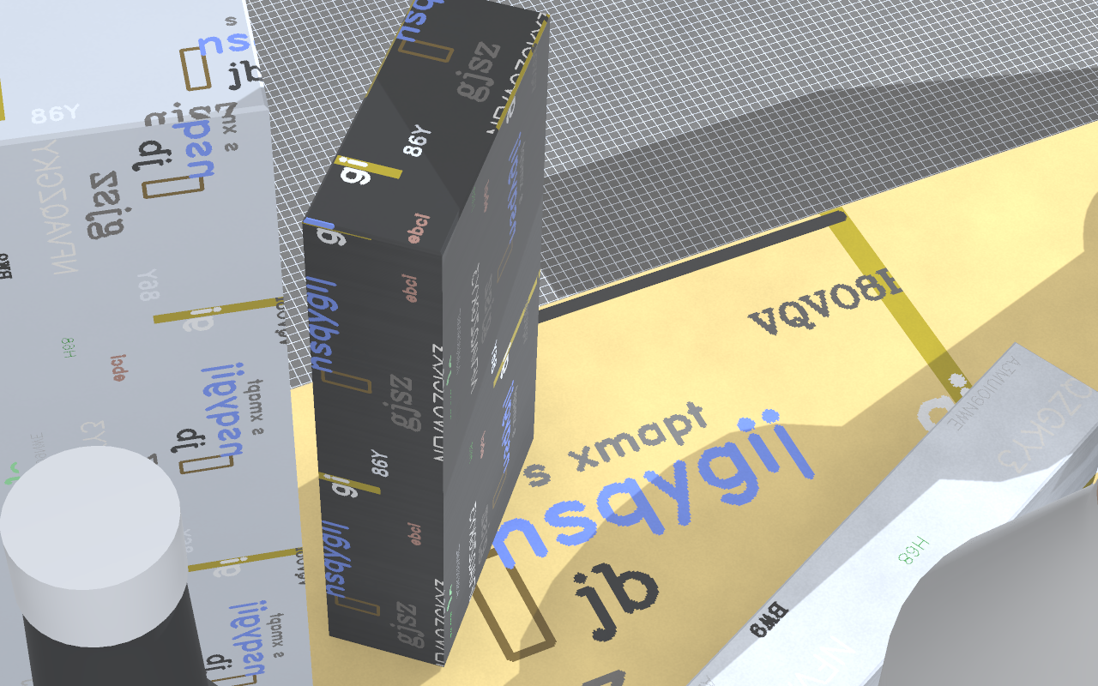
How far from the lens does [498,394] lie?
2.454ft

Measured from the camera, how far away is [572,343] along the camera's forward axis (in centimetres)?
85.4

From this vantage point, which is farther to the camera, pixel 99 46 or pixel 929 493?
pixel 929 493

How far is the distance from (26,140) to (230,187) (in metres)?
0.04

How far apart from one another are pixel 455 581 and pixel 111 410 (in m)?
0.20

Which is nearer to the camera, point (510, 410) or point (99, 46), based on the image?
point (99, 46)

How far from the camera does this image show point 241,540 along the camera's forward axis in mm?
617

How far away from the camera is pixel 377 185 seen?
643 millimetres

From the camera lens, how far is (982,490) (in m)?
0.76

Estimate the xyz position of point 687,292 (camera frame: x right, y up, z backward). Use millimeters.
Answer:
(47, 17, -869)

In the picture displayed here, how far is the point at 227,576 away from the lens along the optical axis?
627 mm

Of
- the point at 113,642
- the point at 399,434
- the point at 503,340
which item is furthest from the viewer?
the point at 503,340

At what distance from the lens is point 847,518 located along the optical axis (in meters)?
0.76

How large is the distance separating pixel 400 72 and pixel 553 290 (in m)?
1.36

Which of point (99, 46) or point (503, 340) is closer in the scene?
point (99, 46)

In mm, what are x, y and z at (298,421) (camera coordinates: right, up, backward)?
(-81, -25, -829)

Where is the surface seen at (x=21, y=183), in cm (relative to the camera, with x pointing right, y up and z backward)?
(-10.5, 3.2, -51.1)

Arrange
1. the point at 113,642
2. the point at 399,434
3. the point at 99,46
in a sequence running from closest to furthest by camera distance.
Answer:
the point at 113,642 < the point at 99,46 < the point at 399,434

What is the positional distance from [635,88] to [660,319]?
1.33 m

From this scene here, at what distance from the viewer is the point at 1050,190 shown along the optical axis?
0.91 m

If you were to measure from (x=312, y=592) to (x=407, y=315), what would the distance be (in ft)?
0.54

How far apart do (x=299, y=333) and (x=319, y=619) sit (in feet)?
4.01

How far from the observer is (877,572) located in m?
0.74
